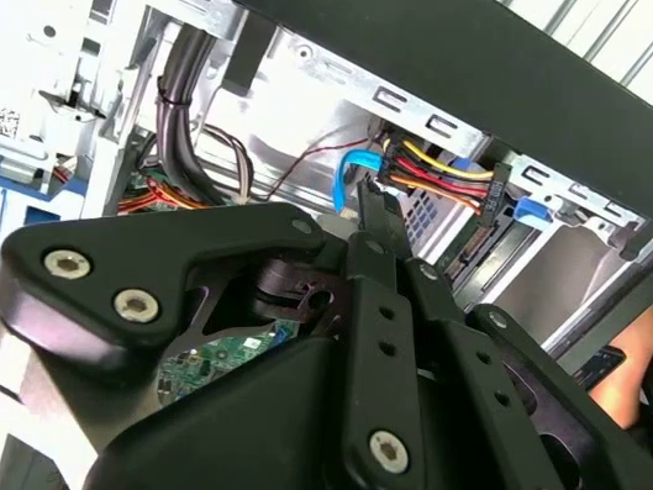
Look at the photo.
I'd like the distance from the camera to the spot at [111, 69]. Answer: It's roughly 15.5 centimeters from the lens.
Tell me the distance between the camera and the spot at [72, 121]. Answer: Depth: 15.6 centimeters.
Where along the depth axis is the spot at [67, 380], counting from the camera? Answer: About 7.0 centimeters.
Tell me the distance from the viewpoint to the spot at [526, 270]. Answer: Around 31.1 centimeters.
